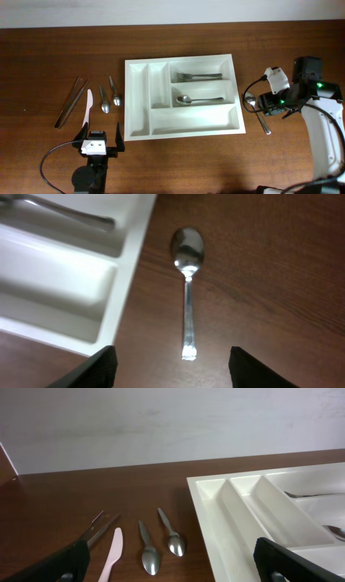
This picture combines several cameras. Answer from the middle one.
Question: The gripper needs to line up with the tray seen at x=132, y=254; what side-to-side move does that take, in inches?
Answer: Probably 1.7 inches left.

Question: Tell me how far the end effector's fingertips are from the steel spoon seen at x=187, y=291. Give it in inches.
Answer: Looks like 6.2 inches.

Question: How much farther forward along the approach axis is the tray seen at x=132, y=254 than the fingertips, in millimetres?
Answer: 121 millimetres ahead.

